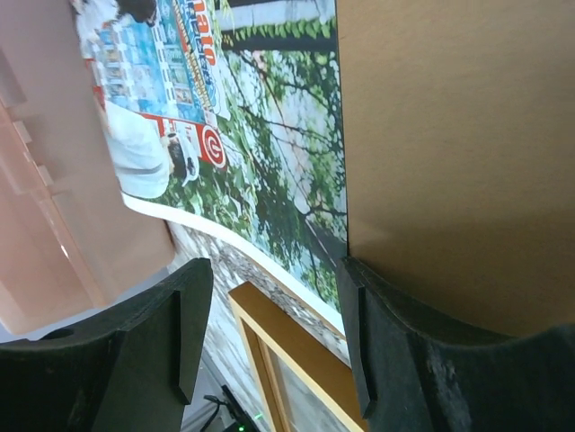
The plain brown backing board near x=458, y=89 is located 9.5 cm from the end effector's fingertips.
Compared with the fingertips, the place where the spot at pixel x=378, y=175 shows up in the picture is higher.
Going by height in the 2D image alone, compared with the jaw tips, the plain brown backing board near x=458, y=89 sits higher.
